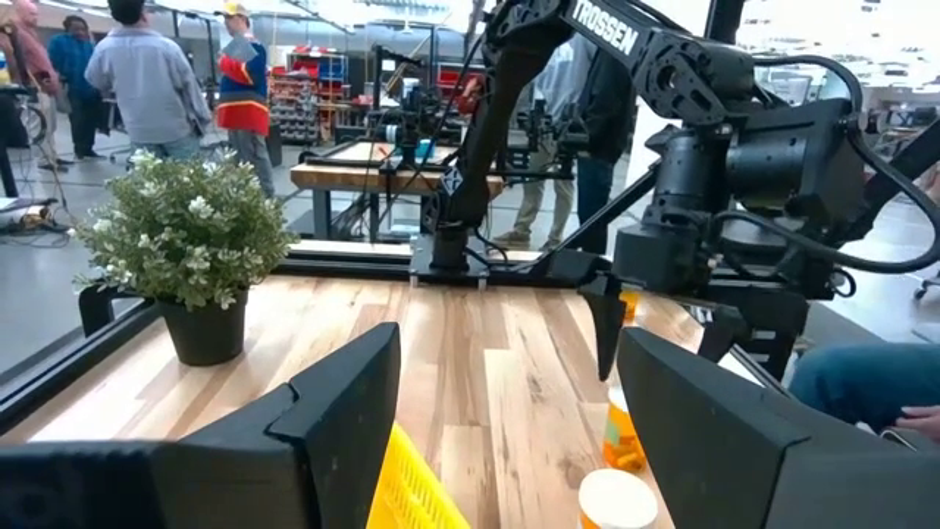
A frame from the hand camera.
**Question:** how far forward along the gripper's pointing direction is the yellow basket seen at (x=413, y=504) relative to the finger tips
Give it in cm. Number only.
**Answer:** 14.2

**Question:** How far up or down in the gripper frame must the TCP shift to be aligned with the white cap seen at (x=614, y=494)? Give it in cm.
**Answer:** down: 16.8

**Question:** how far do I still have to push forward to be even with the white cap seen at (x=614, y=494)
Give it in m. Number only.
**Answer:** 0.123

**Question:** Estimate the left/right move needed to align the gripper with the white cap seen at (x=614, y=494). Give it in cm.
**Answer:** right: 7.4

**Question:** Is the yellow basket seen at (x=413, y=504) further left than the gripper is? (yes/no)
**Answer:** Yes

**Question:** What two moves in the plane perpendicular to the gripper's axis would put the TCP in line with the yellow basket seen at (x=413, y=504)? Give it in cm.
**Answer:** left: 5.0, then down: 19.6

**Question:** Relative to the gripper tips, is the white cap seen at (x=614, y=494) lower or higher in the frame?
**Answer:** Lower

